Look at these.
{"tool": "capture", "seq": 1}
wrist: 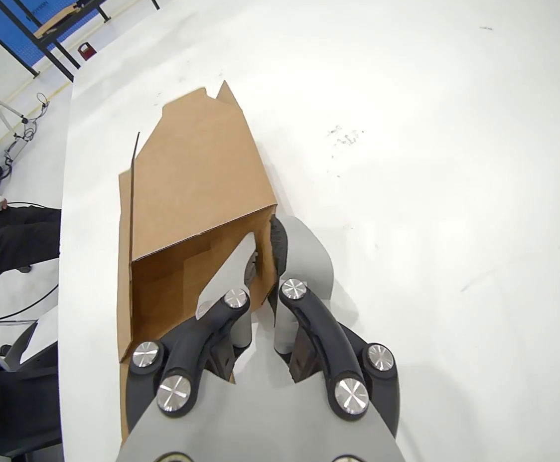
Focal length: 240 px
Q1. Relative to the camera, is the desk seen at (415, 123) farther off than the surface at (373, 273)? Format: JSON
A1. {"result": true}

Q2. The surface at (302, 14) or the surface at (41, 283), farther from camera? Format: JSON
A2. {"result": "surface at (41, 283)"}

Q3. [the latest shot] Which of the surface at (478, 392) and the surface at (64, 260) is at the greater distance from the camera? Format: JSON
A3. {"result": "surface at (64, 260)"}

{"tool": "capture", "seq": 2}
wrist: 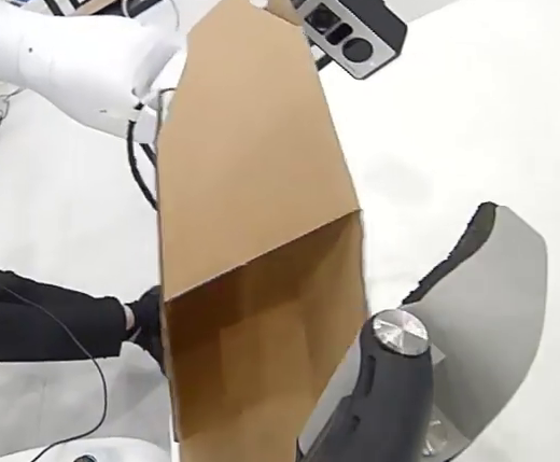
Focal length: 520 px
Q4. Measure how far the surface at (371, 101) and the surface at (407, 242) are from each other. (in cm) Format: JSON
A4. {"result_cm": 22.5}

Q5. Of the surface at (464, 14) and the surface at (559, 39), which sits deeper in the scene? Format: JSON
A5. {"result": "surface at (464, 14)"}

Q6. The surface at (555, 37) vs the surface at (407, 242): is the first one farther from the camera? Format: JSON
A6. {"result": true}

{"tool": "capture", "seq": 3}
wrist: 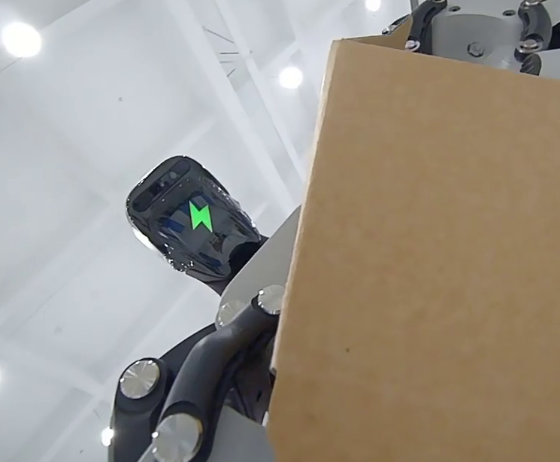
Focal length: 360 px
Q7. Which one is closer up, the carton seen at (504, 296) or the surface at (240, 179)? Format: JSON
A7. {"result": "carton seen at (504, 296)"}

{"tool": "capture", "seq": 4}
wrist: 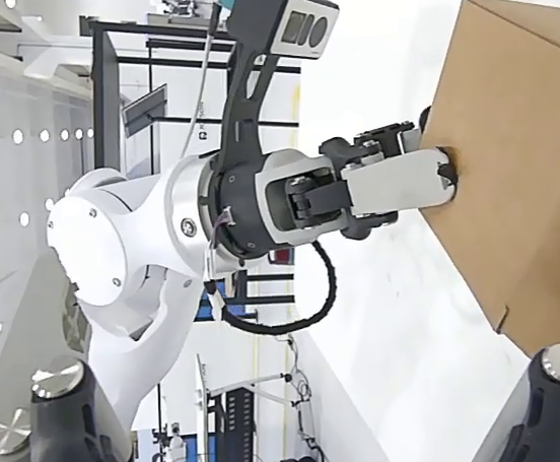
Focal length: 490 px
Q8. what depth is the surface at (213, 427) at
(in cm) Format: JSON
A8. {"result_cm": 276.0}

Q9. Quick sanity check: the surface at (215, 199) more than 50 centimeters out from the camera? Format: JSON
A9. {"result": false}

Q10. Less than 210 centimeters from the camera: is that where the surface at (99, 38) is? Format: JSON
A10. {"result": true}

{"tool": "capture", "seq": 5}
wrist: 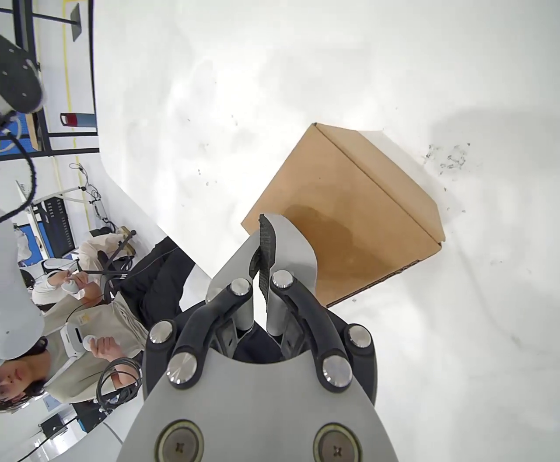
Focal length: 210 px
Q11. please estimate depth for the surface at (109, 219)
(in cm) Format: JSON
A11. {"result_cm": 206.1}

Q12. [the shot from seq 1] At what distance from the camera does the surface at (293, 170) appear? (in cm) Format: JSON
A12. {"result_cm": 18.0}

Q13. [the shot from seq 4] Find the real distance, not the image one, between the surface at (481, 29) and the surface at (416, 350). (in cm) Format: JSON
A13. {"result_cm": 27.0}

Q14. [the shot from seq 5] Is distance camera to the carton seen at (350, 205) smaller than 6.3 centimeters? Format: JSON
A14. {"result": false}

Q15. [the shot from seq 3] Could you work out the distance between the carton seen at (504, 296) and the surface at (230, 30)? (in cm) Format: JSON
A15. {"result_cm": 428.8}

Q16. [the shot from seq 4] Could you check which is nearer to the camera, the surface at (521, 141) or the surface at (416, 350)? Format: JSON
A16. {"result": "surface at (521, 141)"}

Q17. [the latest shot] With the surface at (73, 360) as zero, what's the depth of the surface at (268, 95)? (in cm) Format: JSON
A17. {"result_cm": -61.4}

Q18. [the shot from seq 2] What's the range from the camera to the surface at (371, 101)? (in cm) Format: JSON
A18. {"result_cm": 66.3}

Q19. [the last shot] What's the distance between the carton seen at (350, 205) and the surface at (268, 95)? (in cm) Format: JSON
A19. {"result_cm": 14.0}

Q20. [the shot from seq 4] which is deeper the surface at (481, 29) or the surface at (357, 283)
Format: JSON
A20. {"result": "surface at (357, 283)"}

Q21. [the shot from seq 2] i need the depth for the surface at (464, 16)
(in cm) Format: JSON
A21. {"result_cm": 69.7}

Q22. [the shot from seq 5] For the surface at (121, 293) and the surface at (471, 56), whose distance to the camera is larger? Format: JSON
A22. {"result": "surface at (121, 293)"}

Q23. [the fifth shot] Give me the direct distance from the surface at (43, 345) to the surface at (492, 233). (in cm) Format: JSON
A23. {"result_cm": 136.5}

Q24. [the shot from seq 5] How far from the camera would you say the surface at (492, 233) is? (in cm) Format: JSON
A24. {"result_cm": 12.5}

